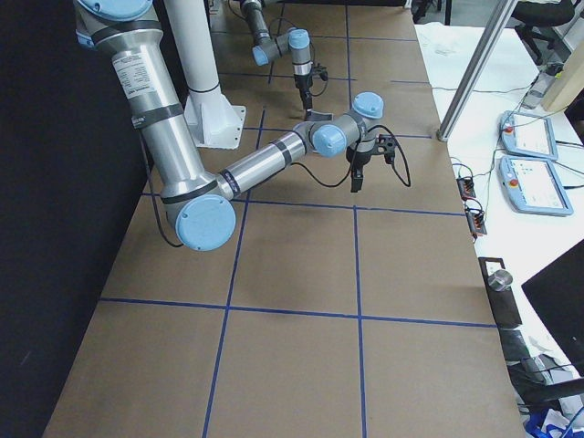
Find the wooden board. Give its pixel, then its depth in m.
(567, 87), 1.607 m
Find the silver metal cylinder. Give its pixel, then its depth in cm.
(501, 279), 109.4 cm
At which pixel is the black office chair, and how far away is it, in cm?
(536, 20), 305.0 cm
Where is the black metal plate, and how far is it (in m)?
(505, 311), 1.055 m
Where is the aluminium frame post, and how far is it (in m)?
(479, 65), 1.142 m
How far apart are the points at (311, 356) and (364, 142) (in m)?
0.608
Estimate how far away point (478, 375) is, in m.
0.914
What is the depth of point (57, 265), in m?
0.967
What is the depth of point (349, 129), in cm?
81.4
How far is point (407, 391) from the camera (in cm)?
89.4
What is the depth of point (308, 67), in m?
1.337
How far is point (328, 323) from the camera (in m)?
0.998
